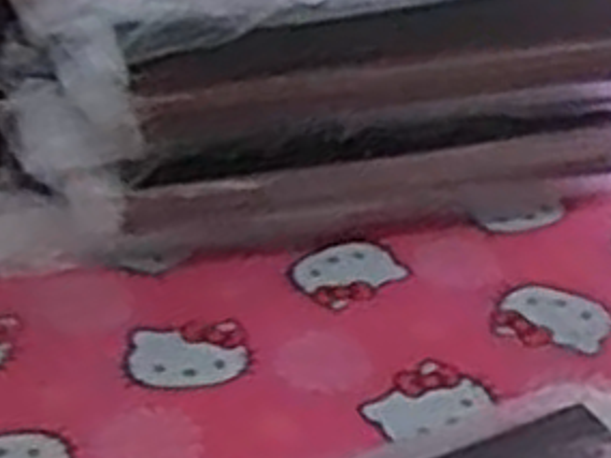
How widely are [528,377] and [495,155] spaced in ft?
0.606

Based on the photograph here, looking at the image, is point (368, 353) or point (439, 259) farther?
point (439, 259)

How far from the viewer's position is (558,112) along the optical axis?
3.443 ft

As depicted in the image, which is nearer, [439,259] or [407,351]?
[407,351]

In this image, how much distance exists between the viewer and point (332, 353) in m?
0.970

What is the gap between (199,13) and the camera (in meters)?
0.981

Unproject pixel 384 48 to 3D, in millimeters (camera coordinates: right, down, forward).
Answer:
(53, -123, 1005)

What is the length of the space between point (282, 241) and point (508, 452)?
0.860ft

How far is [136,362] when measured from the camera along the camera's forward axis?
37.59 inches

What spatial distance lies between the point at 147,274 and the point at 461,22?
0.284 meters

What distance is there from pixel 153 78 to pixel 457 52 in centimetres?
21.7

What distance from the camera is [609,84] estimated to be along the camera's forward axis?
1051 millimetres

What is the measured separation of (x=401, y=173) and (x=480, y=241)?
0.090 metres

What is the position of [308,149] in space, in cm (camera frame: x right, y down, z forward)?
(0.2, -5.4, 100.2)

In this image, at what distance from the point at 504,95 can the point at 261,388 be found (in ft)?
0.869

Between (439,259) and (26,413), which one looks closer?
(26,413)

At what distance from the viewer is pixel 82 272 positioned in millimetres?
1055

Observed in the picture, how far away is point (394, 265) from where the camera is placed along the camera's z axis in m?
1.065

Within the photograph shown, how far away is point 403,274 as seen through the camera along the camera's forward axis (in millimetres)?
1060

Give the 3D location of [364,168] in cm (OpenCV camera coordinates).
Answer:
(4.1, -4.2, 102.4)

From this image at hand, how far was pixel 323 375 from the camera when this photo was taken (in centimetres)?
95.3
